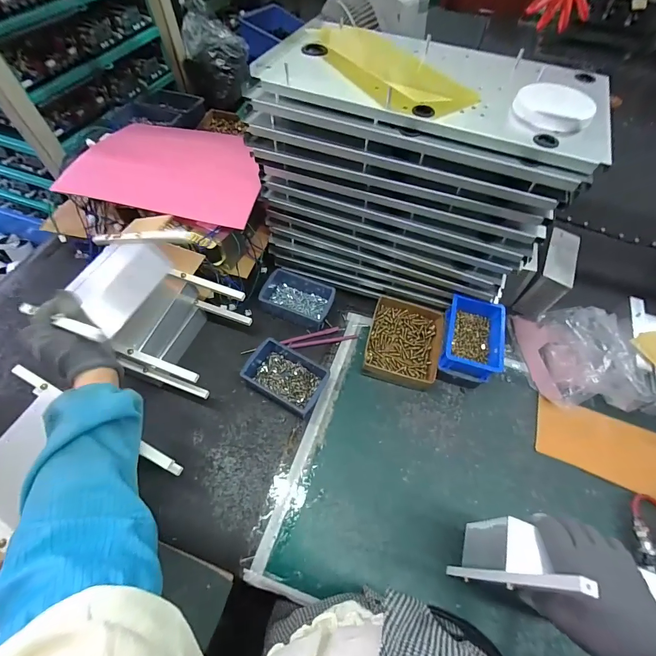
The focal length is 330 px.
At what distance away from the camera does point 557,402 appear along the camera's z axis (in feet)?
2.061

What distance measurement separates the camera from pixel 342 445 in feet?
1.906

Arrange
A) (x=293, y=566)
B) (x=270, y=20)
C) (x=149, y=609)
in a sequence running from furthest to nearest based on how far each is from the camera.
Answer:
(x=270, y=20) > (x=293, y=566) > (x=149, y=609)

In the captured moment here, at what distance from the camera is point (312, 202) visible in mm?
617

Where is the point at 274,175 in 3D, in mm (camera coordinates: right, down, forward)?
(-96, -275, 594)

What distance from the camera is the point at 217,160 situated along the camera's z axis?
72.7 centimetres

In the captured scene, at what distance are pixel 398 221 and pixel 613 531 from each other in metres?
0.616

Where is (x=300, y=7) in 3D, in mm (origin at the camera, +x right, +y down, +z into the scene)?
(-150, -1730, 1774)

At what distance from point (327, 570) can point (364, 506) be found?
10.4 cm

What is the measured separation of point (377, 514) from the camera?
530 millimetres

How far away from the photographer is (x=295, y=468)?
55.9 centimetres

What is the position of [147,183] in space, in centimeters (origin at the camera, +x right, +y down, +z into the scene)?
(-36.7, -29.4, 67.0)

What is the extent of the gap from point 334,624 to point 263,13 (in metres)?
1.872

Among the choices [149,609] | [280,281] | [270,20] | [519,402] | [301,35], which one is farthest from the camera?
[270,20]

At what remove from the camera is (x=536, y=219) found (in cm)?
46.4

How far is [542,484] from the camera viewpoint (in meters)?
0.566

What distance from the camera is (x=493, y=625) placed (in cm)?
46.3

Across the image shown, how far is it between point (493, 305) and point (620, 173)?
1.310 metres

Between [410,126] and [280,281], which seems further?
[280,281]

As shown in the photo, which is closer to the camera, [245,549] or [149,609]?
[149,609]

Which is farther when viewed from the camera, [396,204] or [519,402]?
[519,402]

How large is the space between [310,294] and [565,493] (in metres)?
0.599

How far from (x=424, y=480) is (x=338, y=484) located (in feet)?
0.476
